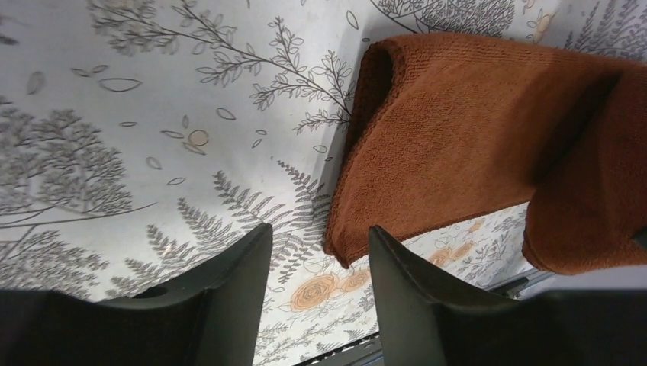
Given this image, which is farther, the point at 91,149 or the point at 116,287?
the point at 116,287

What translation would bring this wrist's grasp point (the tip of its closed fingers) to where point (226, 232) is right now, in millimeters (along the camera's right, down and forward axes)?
(-47, 4, 17)

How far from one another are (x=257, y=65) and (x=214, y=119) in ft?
0.09

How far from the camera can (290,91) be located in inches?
5.33

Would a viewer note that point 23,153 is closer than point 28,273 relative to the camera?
Yes

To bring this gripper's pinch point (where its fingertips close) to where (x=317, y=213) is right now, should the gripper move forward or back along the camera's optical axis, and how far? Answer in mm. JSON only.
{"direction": "forward", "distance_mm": 43}

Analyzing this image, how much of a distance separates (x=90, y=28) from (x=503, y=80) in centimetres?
19.5

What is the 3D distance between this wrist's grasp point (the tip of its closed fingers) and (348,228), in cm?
5.6

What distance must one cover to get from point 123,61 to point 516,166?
275 millimetres

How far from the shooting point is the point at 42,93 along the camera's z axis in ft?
0.31

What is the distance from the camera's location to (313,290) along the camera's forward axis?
24.6 cm

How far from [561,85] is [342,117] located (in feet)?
0.54

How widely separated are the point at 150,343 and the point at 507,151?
261 mm

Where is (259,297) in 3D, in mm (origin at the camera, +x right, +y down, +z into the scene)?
(-24, 40, 117)

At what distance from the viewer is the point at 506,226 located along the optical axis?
38.0 centimetres

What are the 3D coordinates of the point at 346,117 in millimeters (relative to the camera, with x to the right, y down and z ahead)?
(10, -33, 159)

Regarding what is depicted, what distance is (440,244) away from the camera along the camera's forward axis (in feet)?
1.03

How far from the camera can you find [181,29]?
0.10m

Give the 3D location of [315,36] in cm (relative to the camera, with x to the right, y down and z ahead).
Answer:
(-0.4, -5.8, 12.7)

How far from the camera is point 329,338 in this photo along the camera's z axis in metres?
0.32

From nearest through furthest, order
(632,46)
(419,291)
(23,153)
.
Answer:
1. (419,291)
2. (23,153)
3. (632,46)

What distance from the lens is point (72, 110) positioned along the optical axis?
4.00 inches

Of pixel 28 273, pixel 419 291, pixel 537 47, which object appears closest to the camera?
pixel 419 291

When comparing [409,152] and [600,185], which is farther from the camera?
[600,185]

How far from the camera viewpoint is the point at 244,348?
96 mm

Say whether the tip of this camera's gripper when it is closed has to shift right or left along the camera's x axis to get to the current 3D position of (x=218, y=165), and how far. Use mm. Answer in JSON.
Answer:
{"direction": "left", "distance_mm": 43}
